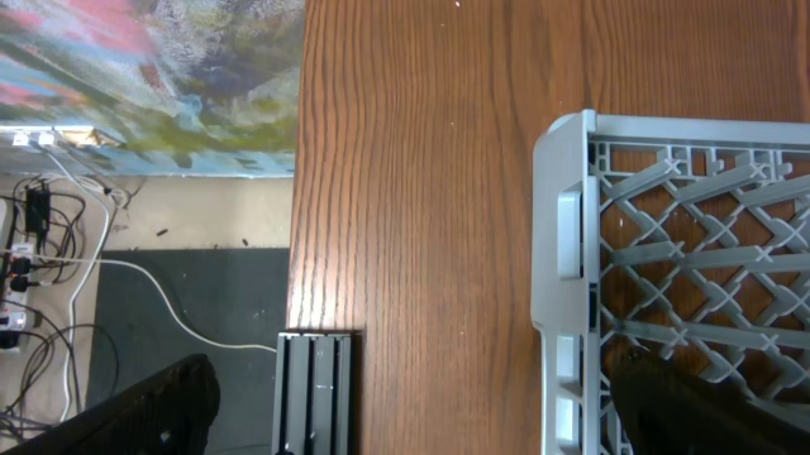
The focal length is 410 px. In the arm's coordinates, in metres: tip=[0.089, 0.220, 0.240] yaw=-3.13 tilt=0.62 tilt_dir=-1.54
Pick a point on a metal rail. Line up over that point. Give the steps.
Metal rail: pixel (314, 393)
Going straight down, the gripper lands at: (410, 319)
Offset right in the image ≈ -0.074 m
Offset up in the image ≈ -0.057 m
Image right, in the arm's axes = (cos(yaw), sin(yaw)) = (cos(-3.13), sin(-3.13)) = (-1.000, -0.012)
Image up, in the arm's axes = (-sin(yaw), cos(yaw)) = (0.012, -1.000)
Move = offset right × image right + offset up × image up = -0.074 × (-1.000, -0.012) + (-0.057) × (0.012, -1.000) = (0.073, 0.058) m
Goal = tip + move = (0.089, 0.220) + (0.073, 0.058) = (0.162, 0.278) m
Length of the move = √(0.073² + 0.058²) = 0.093 m
Already lined up (within 0.02 m)? 0.093 ≥ 0.02, so no
